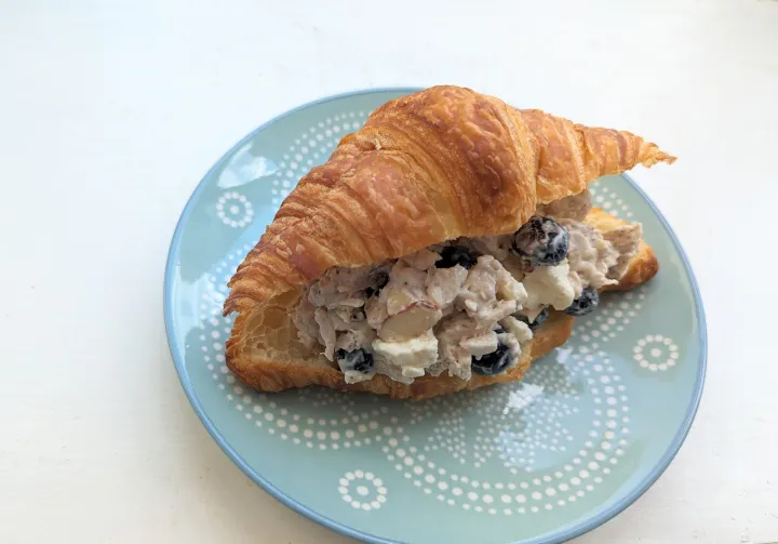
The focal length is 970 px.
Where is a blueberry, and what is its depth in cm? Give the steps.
Position in the image: (541, 241)
Endpoints: (511, 238), (568, 244)
Apparent size = sqrt((568 - 511)^2 + (244 - 238)^2) = 57 px
Actual size: about 2.0 cm
Distance from the camera = focal length * actual size / apparent size = 970 * 2.0 / 57 = 34.0 cm
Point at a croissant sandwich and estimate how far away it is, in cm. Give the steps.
Position in the image: (434, 251)
Endpoints: (227, 342), (671, 157)
Apparent size = sqrt((671 - 227)^2 + (342 - 157)^2) = 481 px
Actual size: about 16.0 cm
Distance from the camera = focal length * actual size / apparent size = 970 * 16.0 / 481 = 32.3 cm
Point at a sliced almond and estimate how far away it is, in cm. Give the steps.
Position in the image: (411, 321)
Endpoints: (378, 335), (439, 308)
Apparent size = sqrt((439 - 378)^2 + (335 - 308)^2) = 67 px
Actual size: about 2.2 cm
Distance from the camera = focal length * actual size / apparent size = 970 * 2.2 / 67 = 31.9 cm
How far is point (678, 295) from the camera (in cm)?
36.9
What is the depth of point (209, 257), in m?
0.354
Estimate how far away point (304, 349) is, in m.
0.344
